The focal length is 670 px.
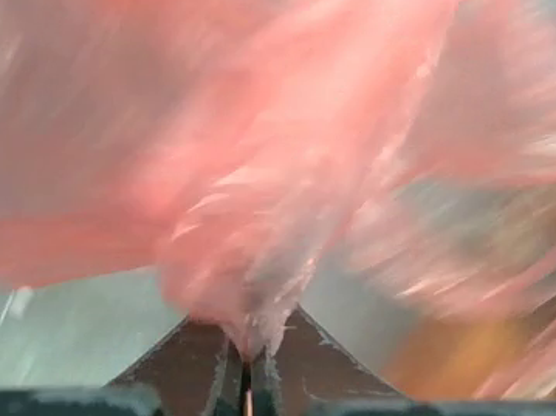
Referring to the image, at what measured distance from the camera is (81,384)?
0.333m

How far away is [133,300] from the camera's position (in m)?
0.346

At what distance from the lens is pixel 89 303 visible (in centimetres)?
33.2

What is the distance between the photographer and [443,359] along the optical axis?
1.457ft

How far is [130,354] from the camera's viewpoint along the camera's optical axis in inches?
13.59

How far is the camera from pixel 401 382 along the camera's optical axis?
0.439 meters

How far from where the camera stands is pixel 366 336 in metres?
0.443

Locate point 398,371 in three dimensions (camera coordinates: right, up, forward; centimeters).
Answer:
(7.9, -10.7, 44.6)

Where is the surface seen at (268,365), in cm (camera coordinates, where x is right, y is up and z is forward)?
(-0.1, -2.0, 8.7)

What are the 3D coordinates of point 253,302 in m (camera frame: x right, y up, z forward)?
(-0.004, -0.015, 0.111)

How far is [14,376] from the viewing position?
31.1 centimetres

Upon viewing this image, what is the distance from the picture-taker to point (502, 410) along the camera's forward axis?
3.4 centimetres
